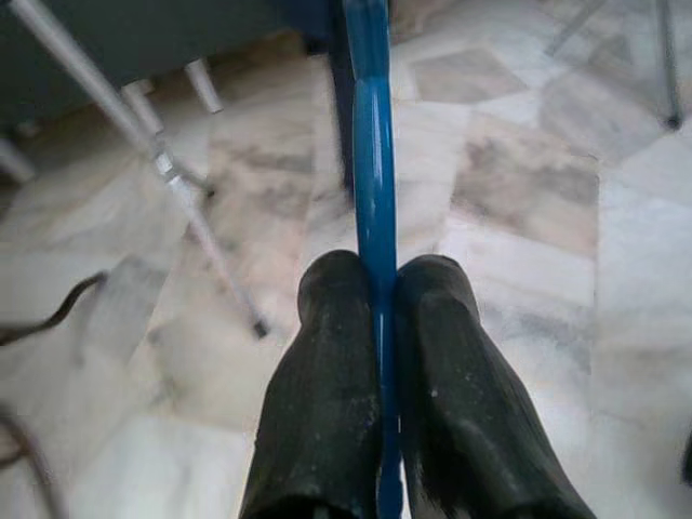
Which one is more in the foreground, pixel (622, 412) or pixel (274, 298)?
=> Pixel (622, 412).
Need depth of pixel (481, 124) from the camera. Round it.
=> About 1.08 m.
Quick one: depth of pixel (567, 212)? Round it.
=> About 0.90 m.
